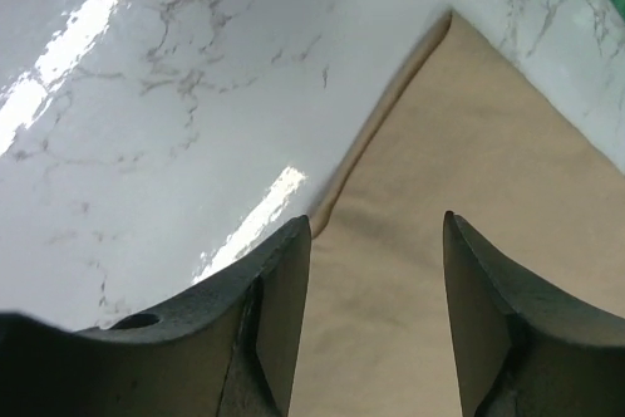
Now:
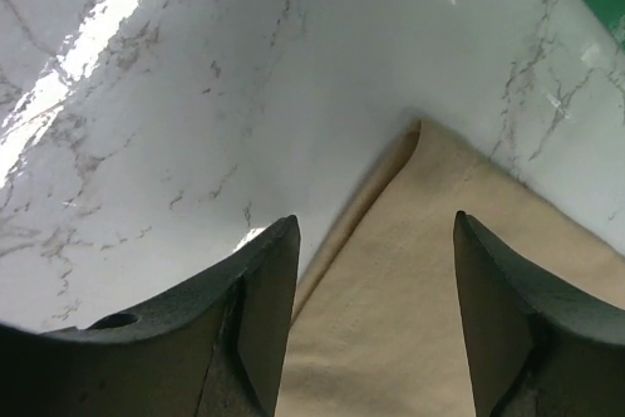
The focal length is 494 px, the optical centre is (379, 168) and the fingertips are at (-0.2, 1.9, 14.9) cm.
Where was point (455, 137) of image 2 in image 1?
[475, 29]
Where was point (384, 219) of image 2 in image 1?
[423, 88]
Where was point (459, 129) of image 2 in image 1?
[477, 24]
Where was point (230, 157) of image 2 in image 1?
[316, 28]
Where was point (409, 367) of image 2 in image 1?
[434, 226]
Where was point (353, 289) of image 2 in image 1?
[397, 146]
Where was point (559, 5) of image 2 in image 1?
out of view
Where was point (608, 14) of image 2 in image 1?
out of view
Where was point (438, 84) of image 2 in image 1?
out of view
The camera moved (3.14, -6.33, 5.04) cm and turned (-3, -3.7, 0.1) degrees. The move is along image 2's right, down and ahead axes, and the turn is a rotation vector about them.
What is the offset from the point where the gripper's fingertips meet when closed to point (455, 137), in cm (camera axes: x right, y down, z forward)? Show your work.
Same point in image 1: (475, 29)
Lens distortion: small
Corrected for the turn = (475, 29) rotated by (3, 3.7, -0.1) degrees = (510, -2)
Disparity in y = -2 - 137 = -139 px
Pixels from centre = -2 - 168 = -170 px
Depth = (focal length · move down - pixels from centre · move ahead) / disparity = (494 · (-6.33) - (-170) · 5.04) / (-139) = (-3127.02 - (-856.8)) / (-139) = -2270.22 / (-139) = 16.3 cm
Right of the camera = (x - centre x) · depth / focal length = (455 - 379) · 16.3 / 494 = 2.5 cm
Down from the camera = (y - centre y) · depth / focal length = (137 - 168) · 16.3 / 494 = -1.0 cm
From the fingertips = (right, down, depth) - fingertips = (2.5, -1.0, 16.3) - (-0.2, 1.9, 14.9) = (2.7, -2.9, 1.4) cm
Between the fingers? no
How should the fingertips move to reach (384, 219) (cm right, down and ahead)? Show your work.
Same point in image 1: (423, 88)
Lens distortion: small
Corrected for the turn = (423, 88) rotated by (3, 3.7, -0.1) degrees = (456, 60)
Disparity in y = 60 - 219 = -159 px
Pixels from centre = 60 - 168 = -108 px
Depth = (focal length · move down - pixels from centre · move ahead) / disparity = (494 · (-6.33) - (-108) · 5.04) / (-159) = (-3127.02 - (-544.32)) / (-159) = -2582.7 / (-159) = 16.2 cm
Right of the camera = (x - centre x) · depth / focal length = (384 - 379) · 16.2 / 494 = 0.2 cm
Down from the camera = (y - centre y) · depth / focal length = (219 - 168) · 16.2 / 494 = 1.7 cm
From the fingertips = (right, down, depth) - fingertips = (0.2, 1.7, 16.2) - (-0.2, 1.9, 14.9) = (0.4, -0.2, 1.3) cm
Between the fingers? maybe
